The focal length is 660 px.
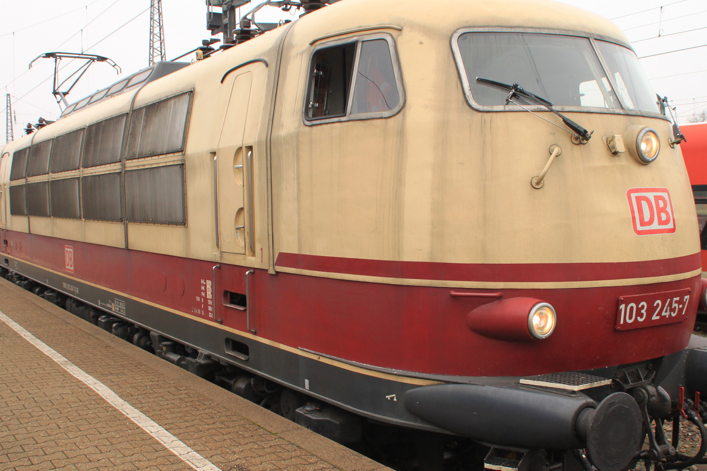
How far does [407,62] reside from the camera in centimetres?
411

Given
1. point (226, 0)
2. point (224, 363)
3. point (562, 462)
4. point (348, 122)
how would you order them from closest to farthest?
point (562, 462), point (348, 122), point (224, 363), point (226, 0)

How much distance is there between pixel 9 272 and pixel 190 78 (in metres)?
12.9

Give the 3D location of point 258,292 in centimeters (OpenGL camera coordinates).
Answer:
(-73, -44, -517)

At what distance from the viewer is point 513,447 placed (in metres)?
3.63

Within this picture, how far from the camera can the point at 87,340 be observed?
842 cm

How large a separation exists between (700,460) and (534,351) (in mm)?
1398

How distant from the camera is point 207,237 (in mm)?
5877

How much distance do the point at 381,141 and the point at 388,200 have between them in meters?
0.37

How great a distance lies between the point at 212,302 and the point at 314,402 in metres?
1.43

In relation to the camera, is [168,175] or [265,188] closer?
[265,188]

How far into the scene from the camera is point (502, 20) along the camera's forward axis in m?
4.18

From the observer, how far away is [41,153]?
39.0 ft

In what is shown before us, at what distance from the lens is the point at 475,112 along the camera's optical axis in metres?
3.95

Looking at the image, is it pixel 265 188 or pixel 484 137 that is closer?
pixel 484 137

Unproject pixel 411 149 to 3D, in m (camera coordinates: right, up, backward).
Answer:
(0.35, 0.52, -4.01)

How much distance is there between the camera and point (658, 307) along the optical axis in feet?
13.5

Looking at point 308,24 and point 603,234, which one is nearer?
point 603,234

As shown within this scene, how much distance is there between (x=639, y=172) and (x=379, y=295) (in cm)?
182

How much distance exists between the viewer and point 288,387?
16.2 ft

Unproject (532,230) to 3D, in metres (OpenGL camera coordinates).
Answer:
(1.05, 0.03, -3.84)

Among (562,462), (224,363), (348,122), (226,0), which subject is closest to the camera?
(562,462)

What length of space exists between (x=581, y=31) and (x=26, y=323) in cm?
864
